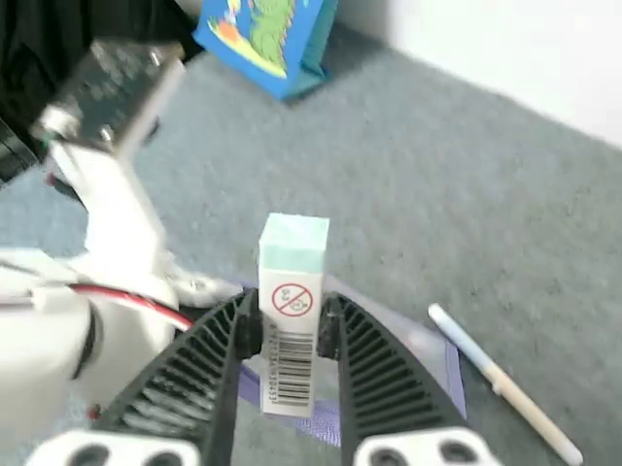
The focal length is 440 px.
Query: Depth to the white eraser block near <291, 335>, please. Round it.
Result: That's 13 centimetres.
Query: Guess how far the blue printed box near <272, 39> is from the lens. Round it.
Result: Roughly 55 centimetres from the viewpoint.
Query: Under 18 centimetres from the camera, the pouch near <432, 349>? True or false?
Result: False
